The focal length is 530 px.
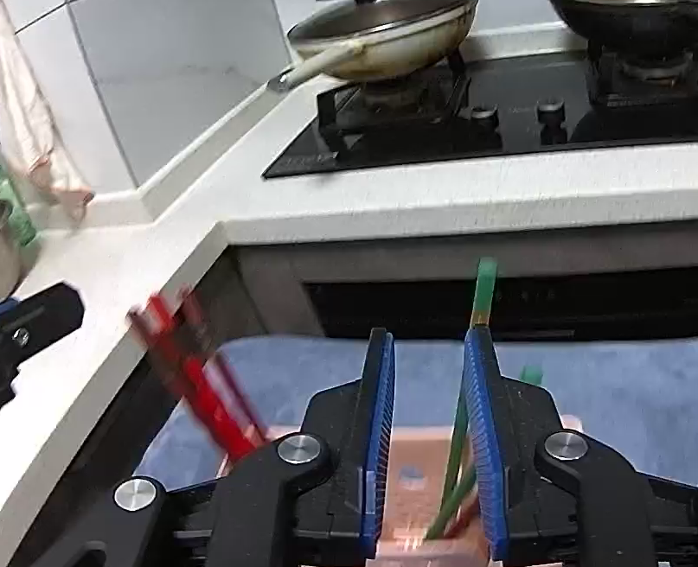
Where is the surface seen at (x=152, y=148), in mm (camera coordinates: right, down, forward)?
(-318, -205, 798)

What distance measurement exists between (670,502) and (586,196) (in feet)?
1.740

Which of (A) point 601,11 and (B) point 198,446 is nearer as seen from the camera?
(B) point 198,446

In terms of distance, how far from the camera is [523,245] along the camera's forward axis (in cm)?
61.4

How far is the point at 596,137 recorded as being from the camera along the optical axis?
24.13 inches

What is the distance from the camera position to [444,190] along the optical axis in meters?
0.628

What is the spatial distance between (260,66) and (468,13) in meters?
0.501

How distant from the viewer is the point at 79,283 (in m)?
0.710

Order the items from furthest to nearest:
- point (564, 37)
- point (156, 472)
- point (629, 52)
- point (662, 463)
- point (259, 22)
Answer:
1. point (259, 22)
2. point (564, 37)
3. point (629, 52)
4. point (156, 472)
5. point (662, 463)

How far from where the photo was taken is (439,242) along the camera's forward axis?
2.134 ft

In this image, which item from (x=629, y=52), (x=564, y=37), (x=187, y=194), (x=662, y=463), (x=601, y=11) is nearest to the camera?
(x=662, y=463)

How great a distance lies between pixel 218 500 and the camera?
73 millimetres

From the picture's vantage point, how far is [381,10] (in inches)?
28.96

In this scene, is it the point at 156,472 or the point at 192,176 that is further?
the point at 192,176

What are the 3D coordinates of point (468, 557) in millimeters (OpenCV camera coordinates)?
(49, 126, 216)

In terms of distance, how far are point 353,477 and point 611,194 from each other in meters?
0.542

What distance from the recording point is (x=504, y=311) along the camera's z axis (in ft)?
2.294

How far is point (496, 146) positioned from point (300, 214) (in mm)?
271

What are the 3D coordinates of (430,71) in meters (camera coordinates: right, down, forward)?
(0.133, -0.358, 0.850)

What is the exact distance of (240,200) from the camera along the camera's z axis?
0.767 metres

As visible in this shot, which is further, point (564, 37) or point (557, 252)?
point (564, 37)

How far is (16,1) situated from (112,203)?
36.4 centimetres

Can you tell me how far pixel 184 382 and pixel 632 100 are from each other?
693 millimetres
